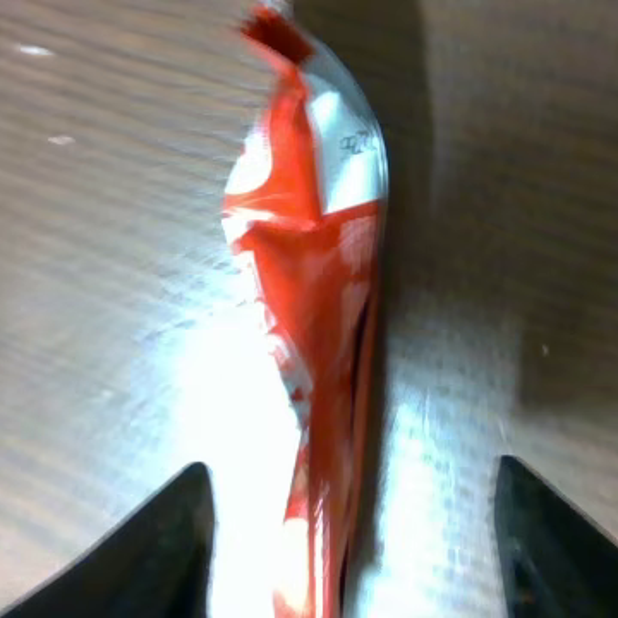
Input: How far is it, along the gripper's heading, from the fingertips to the red packet? In centimetres, please. Just the number.
Output: 1.0
Input: Alignment to the red packet, two components please: lateral and vertical. In centimetres, please. Just the number. Positive means right and up.
Output: -0.6, 5.3
